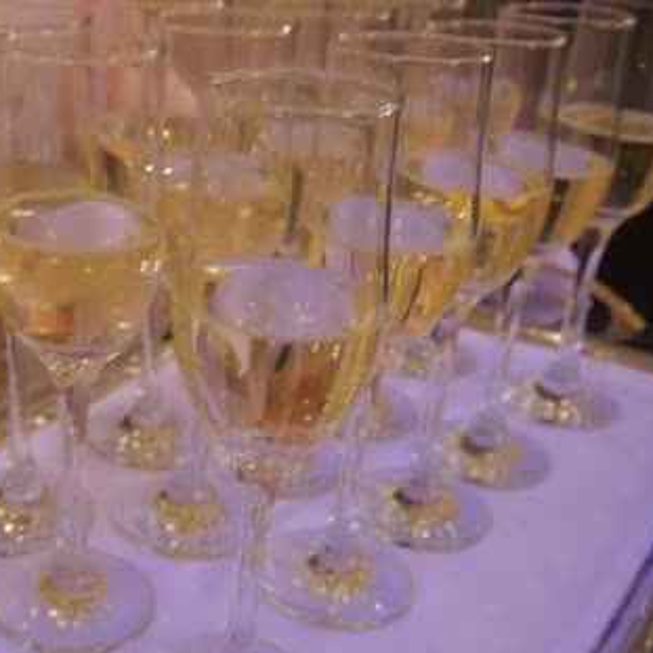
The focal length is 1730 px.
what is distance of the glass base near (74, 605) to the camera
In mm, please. approximately 580 mm
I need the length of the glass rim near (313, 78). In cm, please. approximately 5.9 cm
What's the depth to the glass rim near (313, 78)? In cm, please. approximately 53.8 cm
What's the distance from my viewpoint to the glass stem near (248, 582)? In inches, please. approximately 21.6 in
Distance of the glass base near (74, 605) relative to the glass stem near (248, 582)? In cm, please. approximately 6.5 cm
